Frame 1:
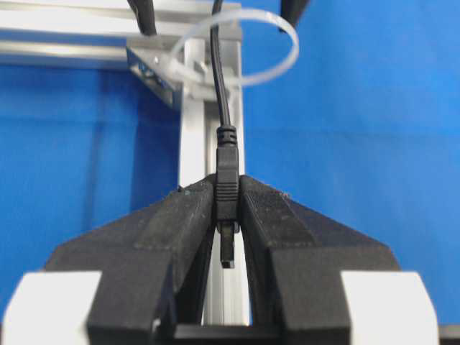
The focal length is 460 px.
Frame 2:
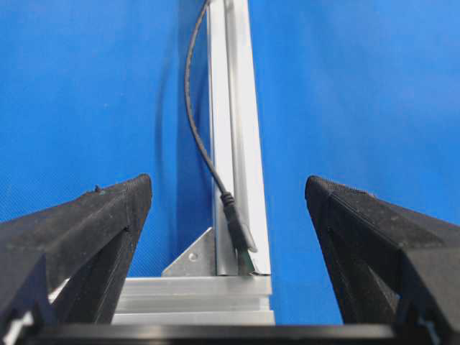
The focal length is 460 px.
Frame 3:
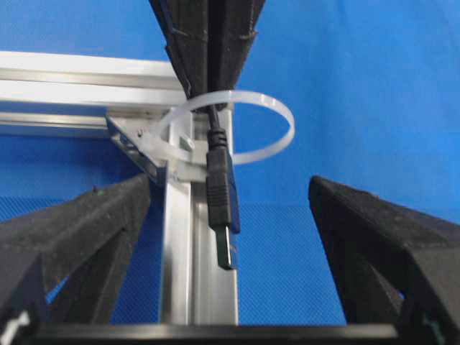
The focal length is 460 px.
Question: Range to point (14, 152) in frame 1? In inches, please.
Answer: around 8.8 inches

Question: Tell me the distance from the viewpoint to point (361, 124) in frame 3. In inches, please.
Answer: around 10.1 inches

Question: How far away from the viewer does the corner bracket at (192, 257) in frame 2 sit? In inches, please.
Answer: around 10.4 inches

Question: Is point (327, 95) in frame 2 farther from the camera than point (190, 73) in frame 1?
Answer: yes

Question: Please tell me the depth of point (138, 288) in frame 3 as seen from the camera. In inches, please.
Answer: around 7.7 inches

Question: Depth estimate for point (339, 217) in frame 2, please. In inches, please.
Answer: around 4.8 inches

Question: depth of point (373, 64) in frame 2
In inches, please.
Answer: around 15.2 inches

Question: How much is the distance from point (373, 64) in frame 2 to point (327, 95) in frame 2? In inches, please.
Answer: around 2.3 inches

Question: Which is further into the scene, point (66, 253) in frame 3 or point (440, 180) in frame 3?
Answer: point (440, 180) in frame 3

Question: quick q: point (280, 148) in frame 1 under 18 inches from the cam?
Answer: yes

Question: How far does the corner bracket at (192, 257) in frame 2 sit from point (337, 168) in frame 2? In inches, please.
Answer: around 5.1 inches

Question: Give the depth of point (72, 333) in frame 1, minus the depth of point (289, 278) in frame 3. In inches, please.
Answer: -5.7 inches

